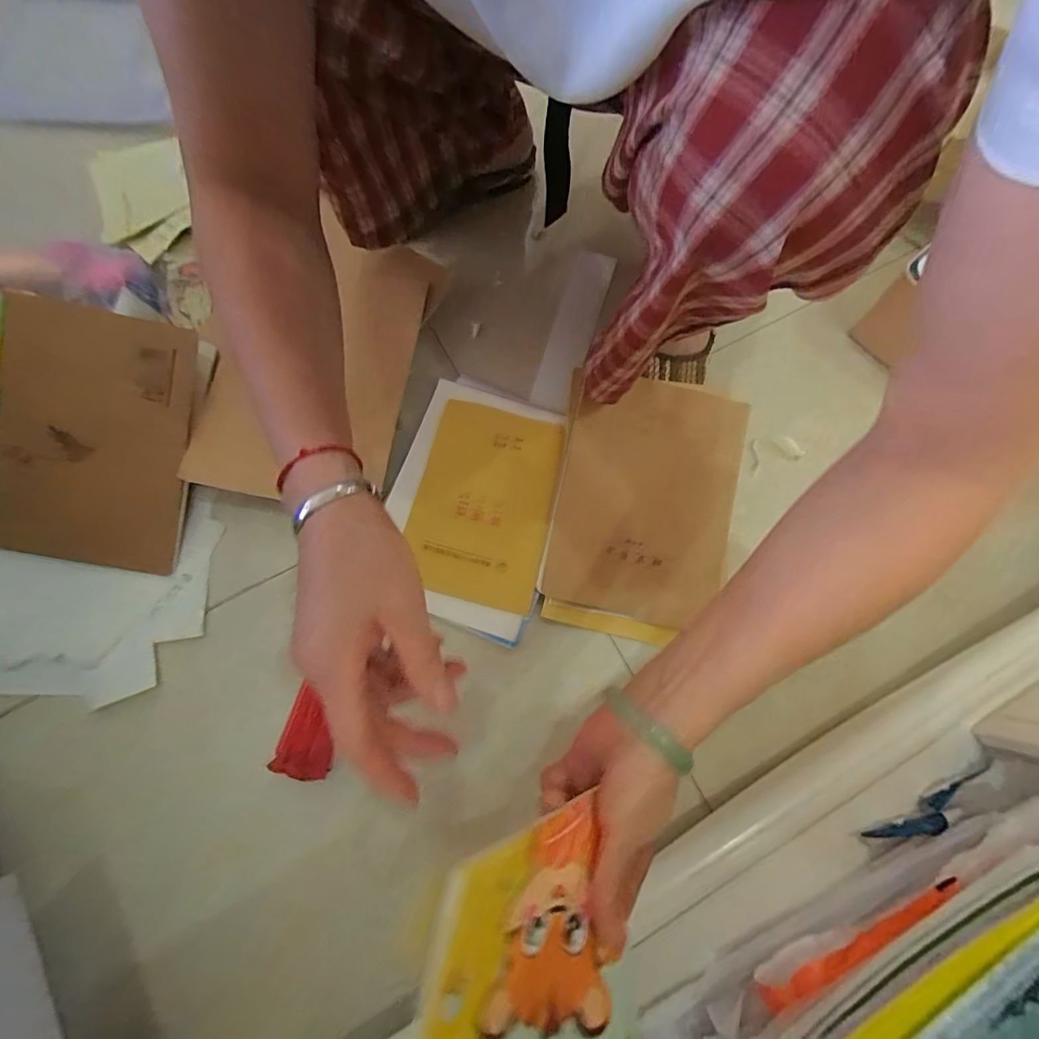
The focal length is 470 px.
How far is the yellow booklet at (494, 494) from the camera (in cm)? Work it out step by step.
Edge pixels: (505, 410), (458, 599)
Physical size ~ 21.1 cm
Apparent size = sqrt((505 - 458)**2 + (599 - 410)**2) = 195 px
Distance from the camera = focal length * physical size / apparent size = 470 * 21.1 / 195 = 50.9 cm
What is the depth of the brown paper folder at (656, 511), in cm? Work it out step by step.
Edge pixels: (662, 381), (617, 636)
Physical size ~ 27.6 cm
Apparent size = sqrt((662 - 617)**2 + (636 - 381)**2) = 259 px
Distance from the camera = focal length * physical size / apparent size = 470 * 27.6 / 259 = 50.1 cm
